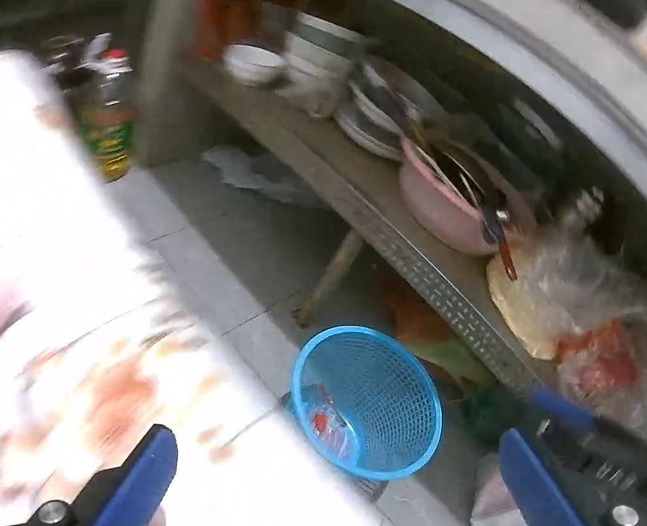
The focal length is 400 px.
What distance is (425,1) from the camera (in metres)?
0.404

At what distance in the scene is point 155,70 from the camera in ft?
2.716

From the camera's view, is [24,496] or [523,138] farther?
[523,138]

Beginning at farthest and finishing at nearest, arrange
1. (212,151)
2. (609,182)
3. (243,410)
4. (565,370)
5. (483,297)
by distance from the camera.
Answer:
1. (212,151)
2. (609,182)
3. (483,297)
4. (565,370)
5. (243,410)

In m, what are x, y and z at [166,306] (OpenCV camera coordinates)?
(-0.096, 0.024, 0.227)

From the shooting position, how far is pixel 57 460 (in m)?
0.140

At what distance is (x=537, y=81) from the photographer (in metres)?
0.352

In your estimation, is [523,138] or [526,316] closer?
[526,316]

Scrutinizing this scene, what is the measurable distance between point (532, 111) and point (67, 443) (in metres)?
0.859

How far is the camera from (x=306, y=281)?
97.1 centimetres

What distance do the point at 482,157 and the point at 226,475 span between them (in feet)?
2.530

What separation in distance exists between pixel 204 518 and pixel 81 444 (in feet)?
0.230

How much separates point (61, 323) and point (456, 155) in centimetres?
60.4

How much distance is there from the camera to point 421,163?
1.882 ft

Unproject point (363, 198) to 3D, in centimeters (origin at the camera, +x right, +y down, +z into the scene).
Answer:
(6.2, -10.3, 62.5)

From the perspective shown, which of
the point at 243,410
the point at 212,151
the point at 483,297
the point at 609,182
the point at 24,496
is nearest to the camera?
the point at 24,496

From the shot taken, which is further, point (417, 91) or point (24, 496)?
point (417, 91)

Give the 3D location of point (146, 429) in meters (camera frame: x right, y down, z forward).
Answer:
(-0.088, 0.079, 0.169)

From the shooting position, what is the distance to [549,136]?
0.678m

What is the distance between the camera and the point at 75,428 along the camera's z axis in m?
0.155

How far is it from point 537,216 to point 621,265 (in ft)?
0.818

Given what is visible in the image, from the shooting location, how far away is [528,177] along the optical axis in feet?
2.438

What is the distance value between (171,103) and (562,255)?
0.931m
